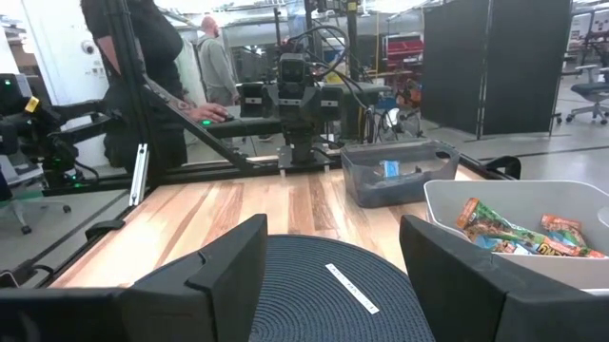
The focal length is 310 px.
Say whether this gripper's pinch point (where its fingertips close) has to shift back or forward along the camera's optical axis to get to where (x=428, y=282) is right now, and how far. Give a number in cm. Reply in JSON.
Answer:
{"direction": "back", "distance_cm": 2.3}

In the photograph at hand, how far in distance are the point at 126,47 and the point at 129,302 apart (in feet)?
2.505

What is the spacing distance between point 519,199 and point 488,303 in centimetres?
41.8

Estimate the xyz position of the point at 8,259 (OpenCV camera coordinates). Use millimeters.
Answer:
(-2079, 606, 2130)

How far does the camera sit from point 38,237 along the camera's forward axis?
241.4 centimetres

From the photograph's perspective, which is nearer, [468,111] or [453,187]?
[453,187]

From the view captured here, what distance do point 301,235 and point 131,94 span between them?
503mm

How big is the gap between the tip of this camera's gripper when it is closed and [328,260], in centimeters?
31.1

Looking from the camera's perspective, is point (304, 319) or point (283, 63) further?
point (283, 63)

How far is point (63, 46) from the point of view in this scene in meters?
3.513

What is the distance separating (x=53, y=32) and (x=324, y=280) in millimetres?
4533

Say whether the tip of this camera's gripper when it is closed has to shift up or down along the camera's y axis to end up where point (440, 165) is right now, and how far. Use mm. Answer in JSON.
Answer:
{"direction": "up", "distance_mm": 33}

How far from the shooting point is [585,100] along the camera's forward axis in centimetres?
381.8

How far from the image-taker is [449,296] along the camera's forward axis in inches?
2.98

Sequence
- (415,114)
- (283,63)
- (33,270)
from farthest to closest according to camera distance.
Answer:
(415,114)
(283,63)
(33,270)

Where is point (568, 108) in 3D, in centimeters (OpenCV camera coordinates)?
(339.1, -83.2, 392.9)

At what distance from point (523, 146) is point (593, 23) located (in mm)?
1712

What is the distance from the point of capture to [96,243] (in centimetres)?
50.2

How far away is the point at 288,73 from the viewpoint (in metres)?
0.571

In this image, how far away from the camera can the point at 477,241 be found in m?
0.374

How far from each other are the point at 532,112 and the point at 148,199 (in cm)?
432.2

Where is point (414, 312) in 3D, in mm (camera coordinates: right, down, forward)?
(110, 141, 310)

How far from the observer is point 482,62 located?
3550 millimetres

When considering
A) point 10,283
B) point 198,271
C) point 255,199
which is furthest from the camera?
point 255,199

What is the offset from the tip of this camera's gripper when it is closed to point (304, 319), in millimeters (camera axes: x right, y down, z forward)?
(-11, 131, 203)

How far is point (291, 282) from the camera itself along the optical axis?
36.9cm

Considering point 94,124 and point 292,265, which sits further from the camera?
point 94,124
